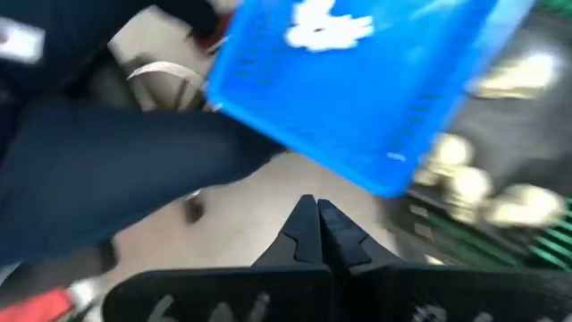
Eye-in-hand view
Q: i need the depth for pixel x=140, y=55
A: 40.0 inches
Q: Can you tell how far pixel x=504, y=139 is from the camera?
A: 7.6 inches
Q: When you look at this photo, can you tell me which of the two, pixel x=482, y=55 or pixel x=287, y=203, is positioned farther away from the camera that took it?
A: pixel x=287, y=203
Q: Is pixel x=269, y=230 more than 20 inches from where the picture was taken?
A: yes
